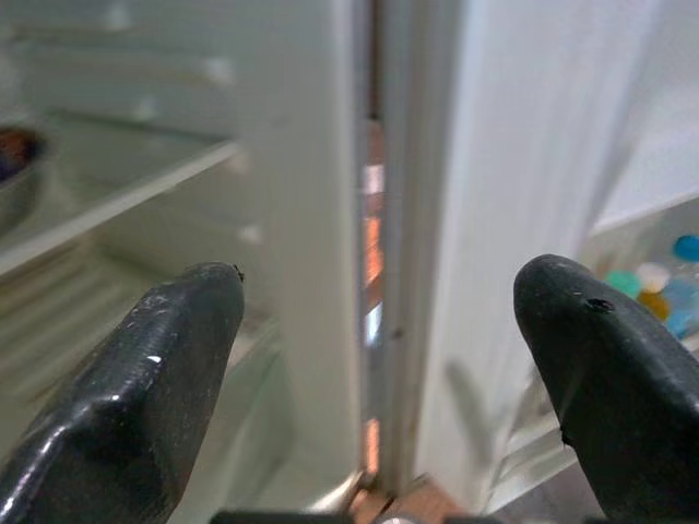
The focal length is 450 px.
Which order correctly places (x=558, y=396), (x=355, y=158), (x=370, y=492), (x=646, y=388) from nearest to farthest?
(x=646, y=388) → (x=558, y=396) → (x=355, y=158) → (x=370, y=492)

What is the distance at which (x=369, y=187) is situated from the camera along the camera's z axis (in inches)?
11.73

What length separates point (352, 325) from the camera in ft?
1.243

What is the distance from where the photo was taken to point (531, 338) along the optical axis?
94 mm

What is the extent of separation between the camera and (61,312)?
0.401 meters

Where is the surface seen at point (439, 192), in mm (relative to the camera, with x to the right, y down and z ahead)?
(55, -42, 281)

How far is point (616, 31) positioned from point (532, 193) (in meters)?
0.084

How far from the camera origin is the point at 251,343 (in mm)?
400

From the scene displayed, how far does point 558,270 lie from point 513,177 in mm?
170

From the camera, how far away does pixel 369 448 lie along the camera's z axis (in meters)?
0.484

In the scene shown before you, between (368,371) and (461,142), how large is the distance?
23.3 cm

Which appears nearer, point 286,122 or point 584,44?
point 584,44

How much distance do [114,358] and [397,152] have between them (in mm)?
234

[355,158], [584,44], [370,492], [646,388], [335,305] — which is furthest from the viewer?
[370,492]

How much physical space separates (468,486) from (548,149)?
344 millimetres

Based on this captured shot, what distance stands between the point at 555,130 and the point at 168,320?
0.684ft

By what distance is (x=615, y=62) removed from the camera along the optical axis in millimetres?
184

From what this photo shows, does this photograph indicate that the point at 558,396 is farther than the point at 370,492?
No

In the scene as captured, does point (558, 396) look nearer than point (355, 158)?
Yes

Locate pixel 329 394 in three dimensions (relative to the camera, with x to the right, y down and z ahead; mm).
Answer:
(-24, 138, 448)

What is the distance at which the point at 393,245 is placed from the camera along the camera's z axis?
315mm

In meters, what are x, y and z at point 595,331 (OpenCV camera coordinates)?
(0.039, 0.012, 0.071)

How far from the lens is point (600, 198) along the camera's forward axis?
0.214 m
